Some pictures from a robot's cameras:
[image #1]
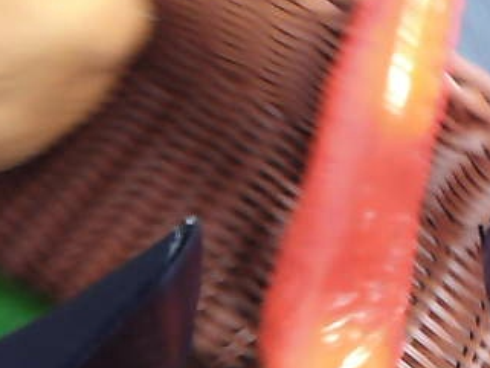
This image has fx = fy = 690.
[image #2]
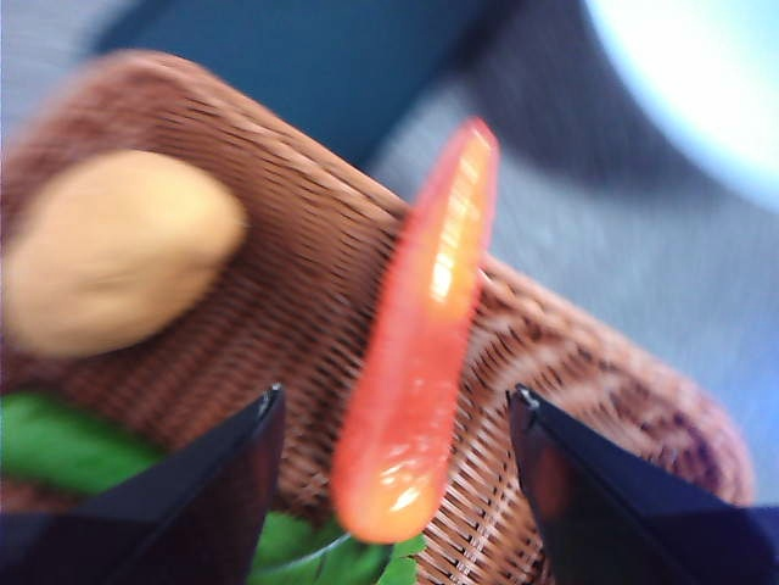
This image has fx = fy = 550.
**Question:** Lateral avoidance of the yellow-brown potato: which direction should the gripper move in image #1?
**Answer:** right

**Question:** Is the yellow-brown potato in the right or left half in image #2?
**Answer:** left

